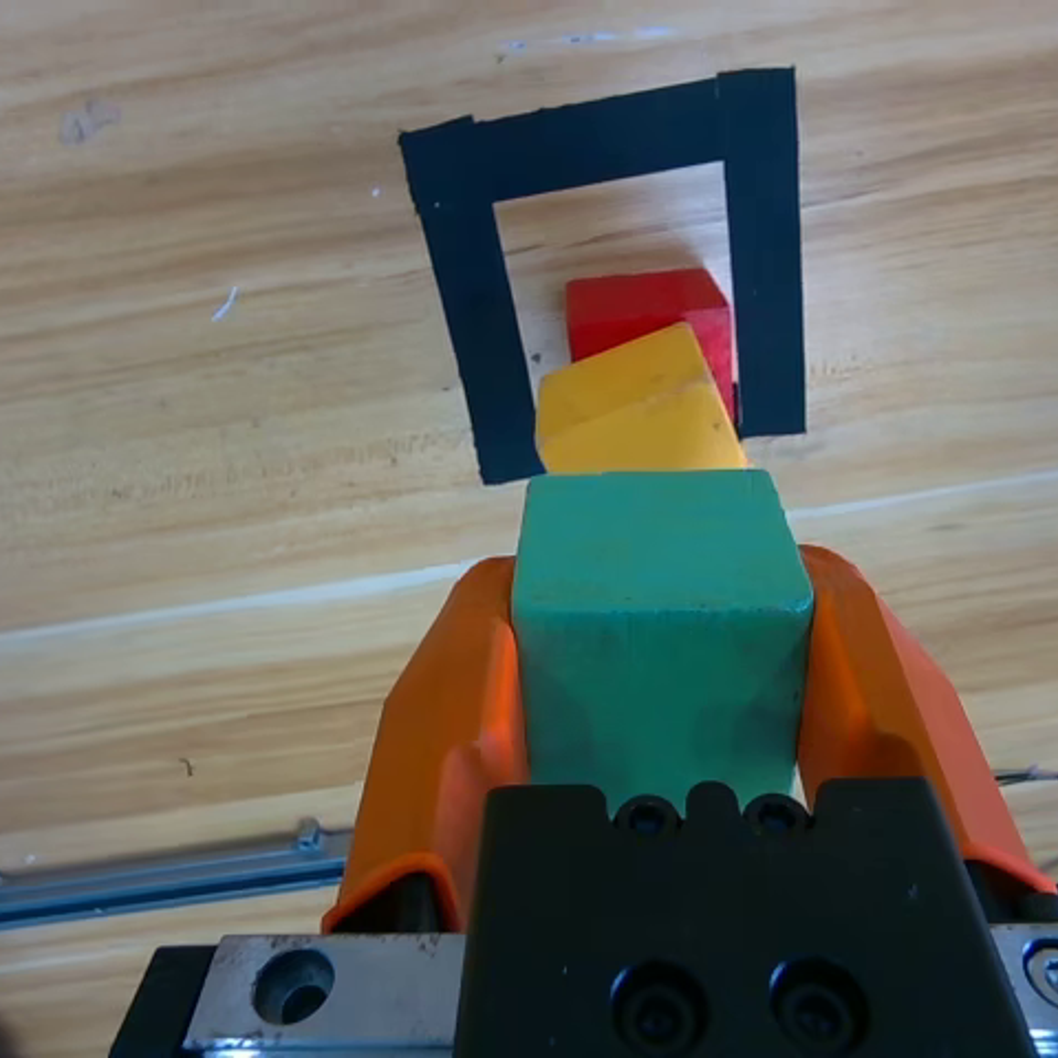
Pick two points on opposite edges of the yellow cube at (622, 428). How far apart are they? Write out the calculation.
Real size ≈ 3.8 cm
Edges: (543, 458), (717, 393)
Apparent size = √((717 − 543)² + (458 − 393)²) = 186 px
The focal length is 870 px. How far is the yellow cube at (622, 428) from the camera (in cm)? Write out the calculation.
Depth = focal length × real size / apparent size = 870 × 3.8 / 186 = 17.8 cm
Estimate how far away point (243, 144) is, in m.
0.22
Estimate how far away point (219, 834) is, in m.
0.35
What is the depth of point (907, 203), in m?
0.24
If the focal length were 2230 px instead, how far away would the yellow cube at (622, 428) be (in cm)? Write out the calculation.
Depth = focal length × real size / apparent size = 2230 × 3.8 / 186 = 45.6 cm
